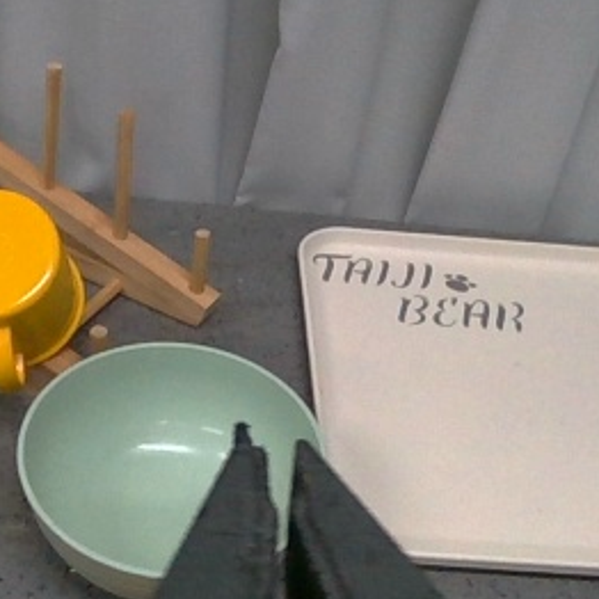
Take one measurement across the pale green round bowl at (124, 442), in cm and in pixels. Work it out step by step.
Physical size ≈ 13.3 cm
Edges: (35, 513), (303, 401)
Apparent size = √((303 - 35)² + (513 - 401)²) = 290 px
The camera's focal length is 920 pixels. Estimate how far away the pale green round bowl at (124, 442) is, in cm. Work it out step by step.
Distance = focal length · physical size / apparent size = 920 · 13.3 / 290 = 42.2 cm
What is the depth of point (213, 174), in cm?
66.9
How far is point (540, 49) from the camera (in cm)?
58.1
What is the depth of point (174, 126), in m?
0.644
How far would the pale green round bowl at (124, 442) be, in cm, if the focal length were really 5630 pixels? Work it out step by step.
Distance = focal length · physical size / apparent size = 5630 · 13.3 / 290 = 258.2 cm
